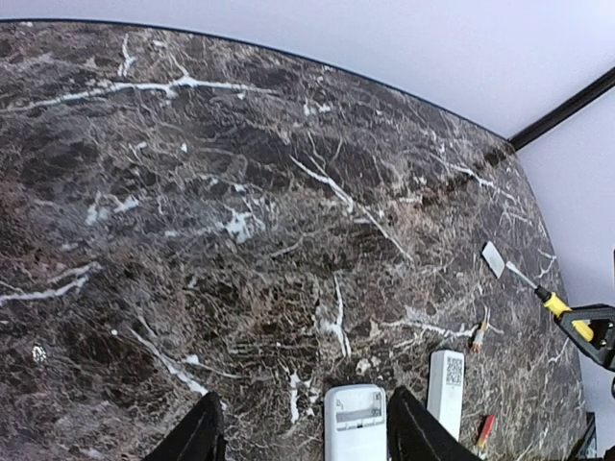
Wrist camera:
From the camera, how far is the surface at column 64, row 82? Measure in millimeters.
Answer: ~232 mm.
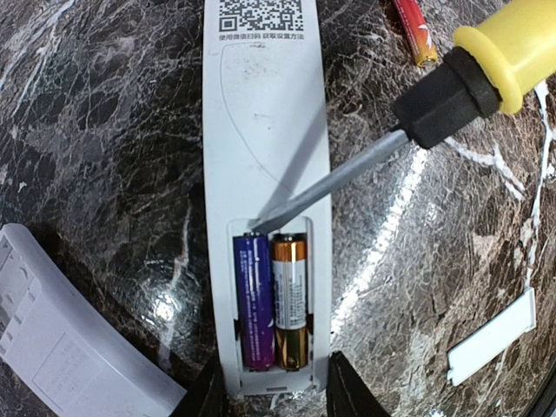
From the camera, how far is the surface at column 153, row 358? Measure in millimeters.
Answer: ~101 mm.
